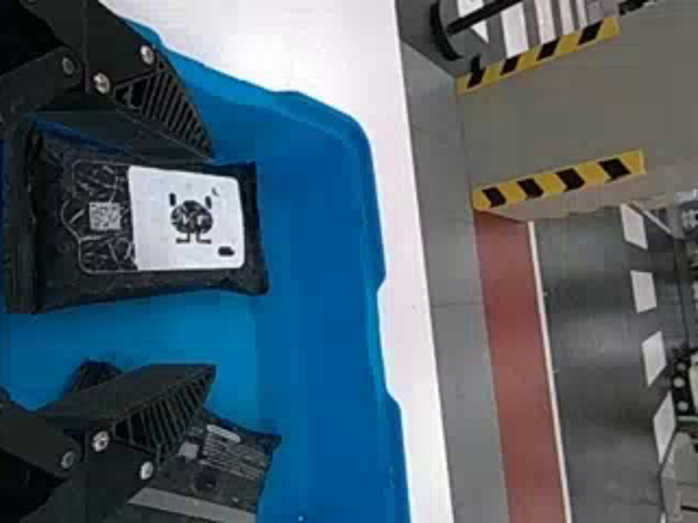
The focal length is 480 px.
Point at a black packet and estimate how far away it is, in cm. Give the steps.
Pixel: (116, 232)
Edges: (6, 219), (256, 207)
Span in the image = √((256 - 6)² + (219 - 207)²) = 250 px
Actual span ≈ 12.8 cm
Distance from the camera = focal length · actual span / span in the image = 480 · 12.8 / 250 = 24.6 cm
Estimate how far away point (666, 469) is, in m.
5.28
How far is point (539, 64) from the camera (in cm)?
222.8
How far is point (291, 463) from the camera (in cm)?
33.4
